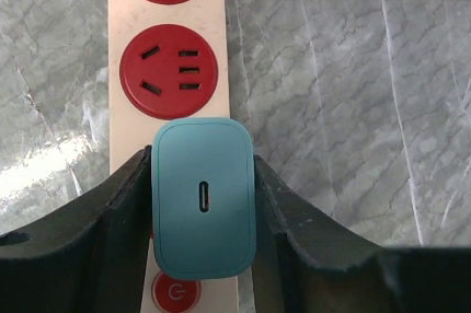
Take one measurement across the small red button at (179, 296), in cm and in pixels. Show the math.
Actual size ≈ 1.7 cm
Edge pixels: (152, 290), (197, 301)
Size in the image = √((197 - 152)² + (301 - 290)²) = 46 px
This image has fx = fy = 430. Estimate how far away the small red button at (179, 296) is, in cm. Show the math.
Distance = focal length × actual size / size in the image = 430 × 1.7 / 46 = 15.9 cm
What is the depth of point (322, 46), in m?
0.205
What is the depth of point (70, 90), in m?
0.184
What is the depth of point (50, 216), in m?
0.089
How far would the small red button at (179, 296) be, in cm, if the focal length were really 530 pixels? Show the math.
Distance = focal length × actual size / size in the image = 530 × 1.7 / 46 = 19.6 cm
